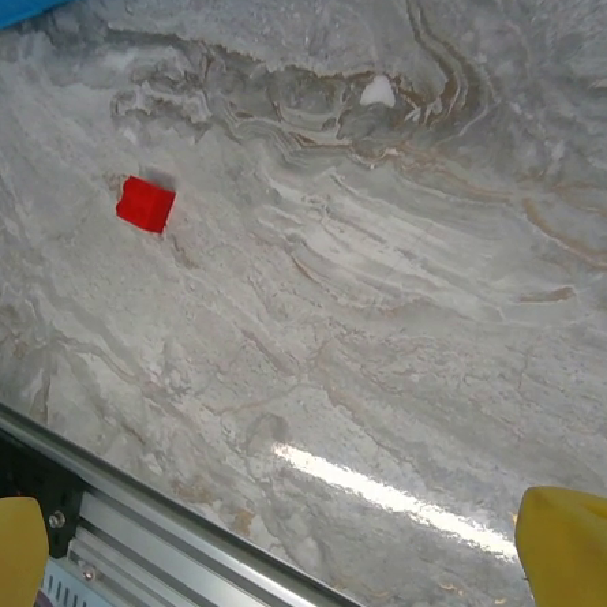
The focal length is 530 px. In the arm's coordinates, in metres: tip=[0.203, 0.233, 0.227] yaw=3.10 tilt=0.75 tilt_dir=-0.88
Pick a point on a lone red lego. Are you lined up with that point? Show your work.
Lone red lego: pixel (145, 205)
Where the gripper would land, going straight down: (497, 410)
Gap right in the picture ≈ -0.219 m
Gap up in the picture ≈ 0.138 m
Picture right, in the arm's axes = (cos(yaw), sin(yaw)) = (cos(3.10), sin(3.10)) = (-0.999, 0.042)
Picture up, in the arm's axes = (-sin(yaw), cos(yaw)) = (-0.042, -0.999)
Move = gap right × picture right + gap up × picture up = -0.219 × (-0.999, 0.042) + 0.138 × (-0.042, -0.999) = (0.213, -0.147) m
New position = tip + move = (0.203, 0.233) + (0.213, -0.147) = (0.416, 0.086) m
Length of the move = √(0.213² + (-0.147)²) = 0.259 m
Lined up (within 0.02 m)? 0.259 ≥ 0.02, so no
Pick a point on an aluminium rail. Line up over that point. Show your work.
Aluminium rail: pixel (178, 561)
Where the gripper would land, going straight down: (497, 410)
Gap right in the picture ≈ -0.221 m
Gap up in the picture ≈ -0.114 m
Picture right, in the arm's axes = (cos(yaw), sin(yaw)) = (cos(3.10), sin(3.10)) = (-0.999, 0.042)
Picture up, in the arm's axes = (-sin(yaw), cos(yaw)) = (-0.042, -0.999)
Move = gap right × picture right + gap up × picture up = -0.221 × (-0.999, 0.042) + (-0.114) × (-0.042, -0.999) = (0.226, 0.105) m
New position = tip + move = (0.203, 0.233) + (0.226, 0.105) = (0.429, 0.338) m
Length of the move = √(0.226² + 0.105²) = 0.249 m
Lined up to begin with (within 0.02 m)? 0.249 ≥ 0.02, so no
